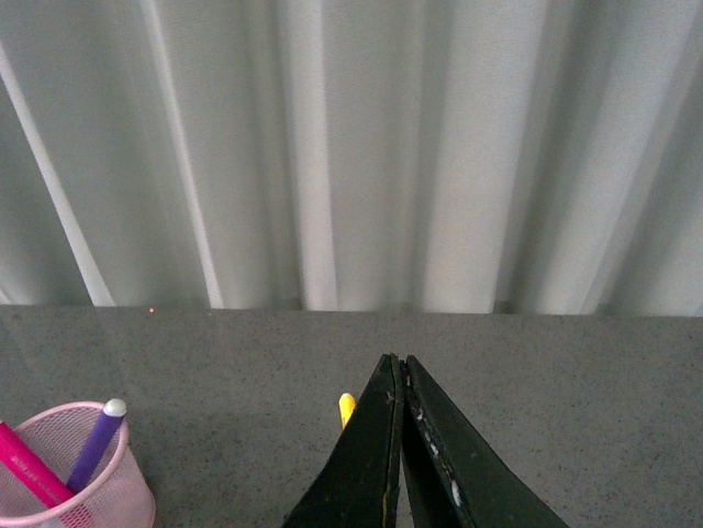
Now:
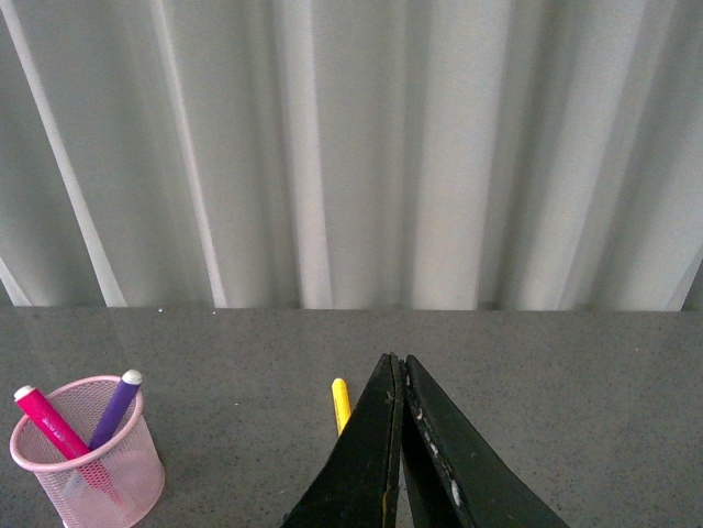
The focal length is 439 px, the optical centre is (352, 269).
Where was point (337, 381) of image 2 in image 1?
[345, 396]
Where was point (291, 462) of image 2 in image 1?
[296, 492]
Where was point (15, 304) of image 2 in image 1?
out of view
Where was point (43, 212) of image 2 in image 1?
[21, 204]
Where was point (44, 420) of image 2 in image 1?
[13, 459]
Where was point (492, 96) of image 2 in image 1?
[522, 82]
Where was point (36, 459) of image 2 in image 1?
[7, 506]
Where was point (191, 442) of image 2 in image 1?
[185, 467]
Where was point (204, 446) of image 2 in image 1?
[200, 471]
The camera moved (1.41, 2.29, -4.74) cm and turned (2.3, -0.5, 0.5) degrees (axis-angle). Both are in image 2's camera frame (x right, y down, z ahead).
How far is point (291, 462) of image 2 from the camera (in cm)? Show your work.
In image 1: (296, 492)
Lens distortion: small
With the camera's turn undone = (296, 492) rotated by (-2.3, 0.5, -0.5) degrees = (301, 515)
Disparity in y = 515 - 462 = 53 px
Pixels from centre = 515 - 269 = 246 px
Depth = (focal length × move down - pixels from centre × move ahead) / disparity = (439 × 2.29 - 246 × (-4.74)) / 53 = (1005.31 - (-1166.04)) / 53 = 2171.35 / 53 = 41.0 cm
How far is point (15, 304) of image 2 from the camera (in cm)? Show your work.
In image 1: out of view, so can't triangulate
Estimated depth ≈ 64.6 cm
